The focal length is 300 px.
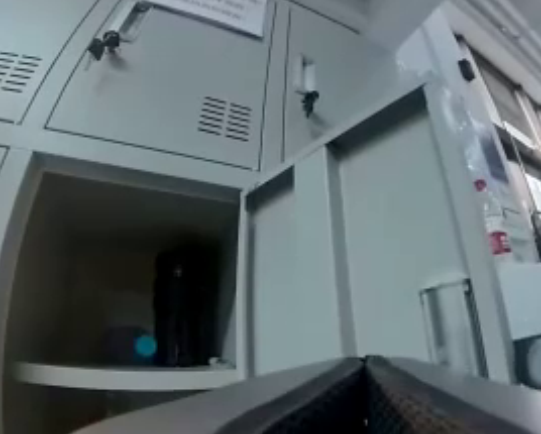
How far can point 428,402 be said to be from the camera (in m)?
0.065

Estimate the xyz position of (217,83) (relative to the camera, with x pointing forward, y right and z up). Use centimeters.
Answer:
(42.9, -8.2, 18.8)

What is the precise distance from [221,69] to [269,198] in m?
0.232

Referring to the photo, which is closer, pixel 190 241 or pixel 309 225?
pixel 309 225

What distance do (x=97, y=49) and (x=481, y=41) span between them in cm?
452.0

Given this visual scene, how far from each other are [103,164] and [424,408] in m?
0.368

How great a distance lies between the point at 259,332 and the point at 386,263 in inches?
6.63

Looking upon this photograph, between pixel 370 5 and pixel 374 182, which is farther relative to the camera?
pixel 370 5

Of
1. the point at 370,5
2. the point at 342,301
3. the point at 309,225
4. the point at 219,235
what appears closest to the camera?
the point at 342,301

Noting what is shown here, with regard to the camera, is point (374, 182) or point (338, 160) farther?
point (338, 160)

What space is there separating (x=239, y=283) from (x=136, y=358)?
248 mm

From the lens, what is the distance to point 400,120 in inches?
8.63

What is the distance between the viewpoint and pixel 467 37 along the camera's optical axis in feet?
9.950

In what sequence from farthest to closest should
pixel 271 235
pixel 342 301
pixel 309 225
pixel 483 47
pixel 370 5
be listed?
pixel 483 47 > pixel 370 5 > pixel 271 235 > pixel 309 225 > pixel 342 301

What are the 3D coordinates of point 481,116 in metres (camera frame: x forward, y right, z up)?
(1.763, 1.465, 0.752)

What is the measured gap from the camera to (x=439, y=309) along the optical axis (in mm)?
156

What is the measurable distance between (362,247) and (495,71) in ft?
16.191

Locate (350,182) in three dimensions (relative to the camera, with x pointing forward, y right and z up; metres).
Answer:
(0.250, 0.066, 0.029)

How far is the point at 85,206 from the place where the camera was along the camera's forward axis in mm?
408

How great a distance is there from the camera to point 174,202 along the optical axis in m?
0.401

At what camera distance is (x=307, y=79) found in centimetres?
49.9

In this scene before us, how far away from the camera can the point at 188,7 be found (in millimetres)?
467

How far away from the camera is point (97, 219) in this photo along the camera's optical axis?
0.441 meters
